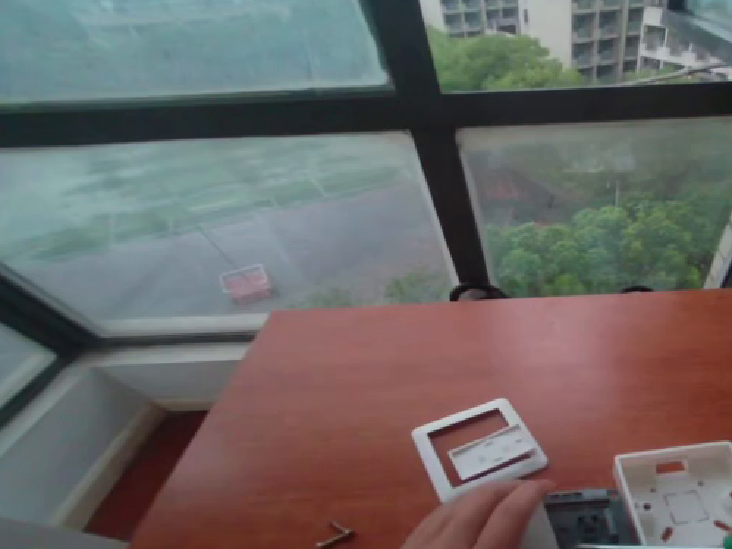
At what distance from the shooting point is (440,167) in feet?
2.361

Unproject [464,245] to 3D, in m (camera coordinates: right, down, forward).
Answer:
(0.166, -0.070, 0.816)

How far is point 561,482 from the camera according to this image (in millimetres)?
300

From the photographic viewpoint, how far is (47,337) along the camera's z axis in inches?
52.21

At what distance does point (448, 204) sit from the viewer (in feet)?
2.537

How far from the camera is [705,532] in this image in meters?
0.232

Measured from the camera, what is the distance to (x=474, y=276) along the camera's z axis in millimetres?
870

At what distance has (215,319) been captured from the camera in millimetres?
1247

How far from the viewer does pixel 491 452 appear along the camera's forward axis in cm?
33.9

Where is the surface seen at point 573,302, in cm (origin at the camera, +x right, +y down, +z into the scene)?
(22.0, 3.8, 47.6)

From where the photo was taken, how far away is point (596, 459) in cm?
30.3

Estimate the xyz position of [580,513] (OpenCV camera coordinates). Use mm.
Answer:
(130, 206, 259)
